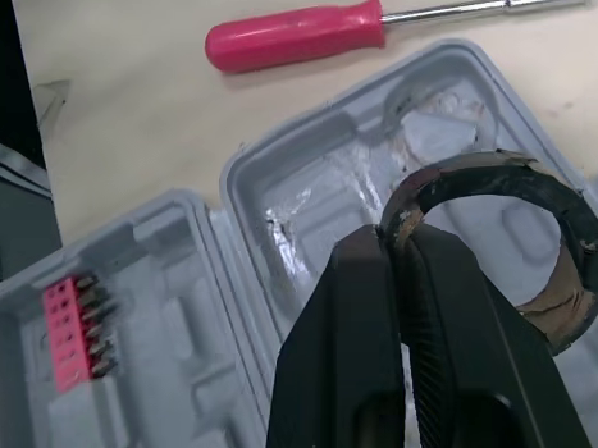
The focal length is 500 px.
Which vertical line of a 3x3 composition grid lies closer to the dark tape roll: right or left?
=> right
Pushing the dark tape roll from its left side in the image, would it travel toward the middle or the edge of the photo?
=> the edge
